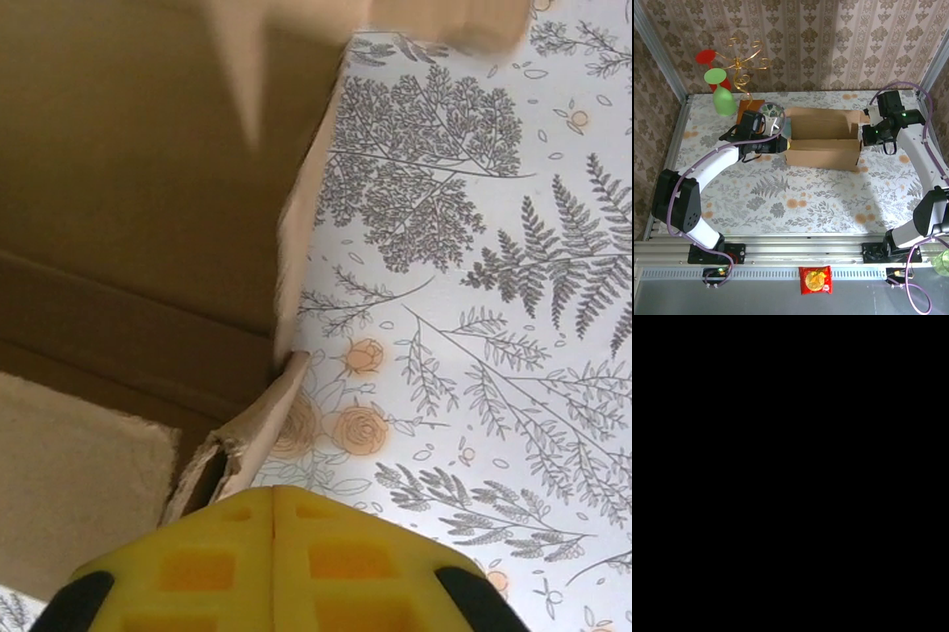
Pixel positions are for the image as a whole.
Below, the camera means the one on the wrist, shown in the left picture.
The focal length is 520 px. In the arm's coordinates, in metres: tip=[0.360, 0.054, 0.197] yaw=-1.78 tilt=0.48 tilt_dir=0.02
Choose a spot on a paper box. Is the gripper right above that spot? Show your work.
Paper box: pixel (40, 198)
Spot straight below the gripper: (309, 390)
Error right in the picture ≈ -0.130 m
Error up in the picture ≈ 0.100 m
Picture right, in the arm's axes = (cos(yaw), sin(yaw)) = (cos(-1.78), sin(-1.78)) = (-0.208, -0.978)
Picture up, in the arm's axes = (-sin(yaw), cos(yaw)) = (0.978, -0.208)
Move = error right × picture right + error up × picture up = -0.130 × (-0.208, -0.978) + 0.100 × (0.978, -0.208) = (0.125, 0.106) m
New position = tip + move = (0.360, 0.054) + (0.125, 0.106) = (0.485, 0.160) m
Distance to move = √(0.125² + 0.106²) = 0.164 m
Lined up (within 0.02 m)? 0.164 ≥ 0.02, so no
